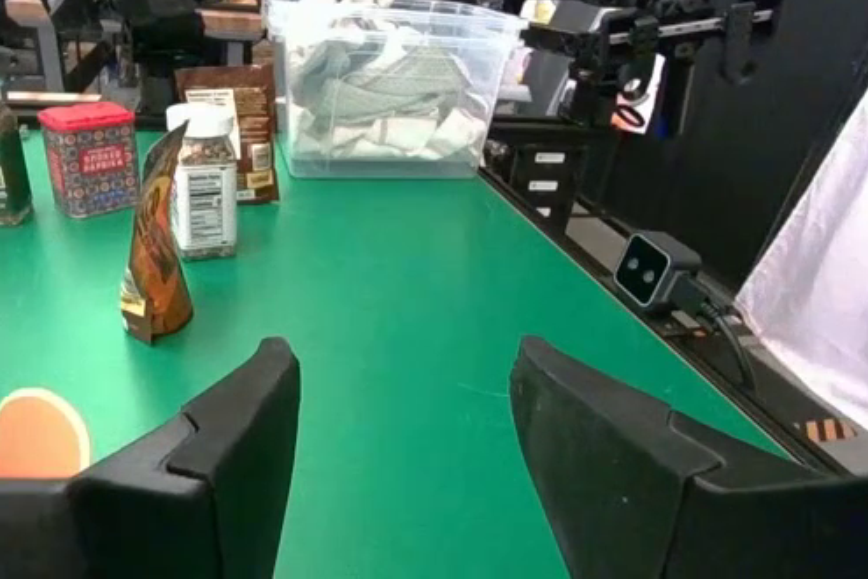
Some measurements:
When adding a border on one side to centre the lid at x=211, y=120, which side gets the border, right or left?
Left
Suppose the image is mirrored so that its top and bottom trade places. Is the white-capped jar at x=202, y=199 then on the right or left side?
Left
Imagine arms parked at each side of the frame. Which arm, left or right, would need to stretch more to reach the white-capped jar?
Right
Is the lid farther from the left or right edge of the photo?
Right
